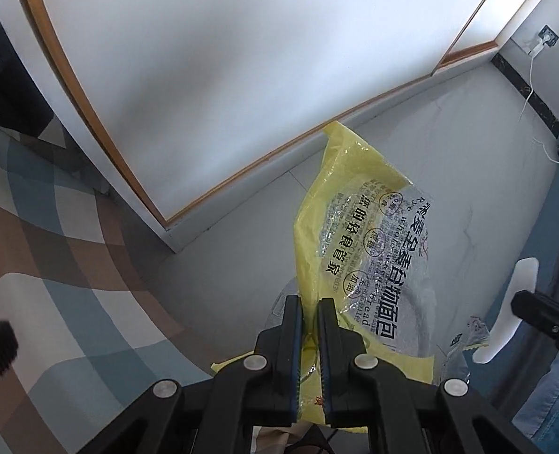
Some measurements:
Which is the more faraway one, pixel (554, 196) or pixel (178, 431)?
pixel (554, 196)
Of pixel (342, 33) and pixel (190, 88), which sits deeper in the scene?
pixel (342, 33)
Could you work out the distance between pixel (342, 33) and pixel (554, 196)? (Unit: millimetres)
853 millimeters
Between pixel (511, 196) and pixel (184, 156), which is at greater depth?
pixel (511, 196)
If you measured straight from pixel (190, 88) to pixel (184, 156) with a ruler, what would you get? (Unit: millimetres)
104 millimeters
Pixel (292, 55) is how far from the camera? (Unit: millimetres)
299 millimeters
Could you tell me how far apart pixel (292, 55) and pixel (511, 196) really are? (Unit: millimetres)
790 millimeters
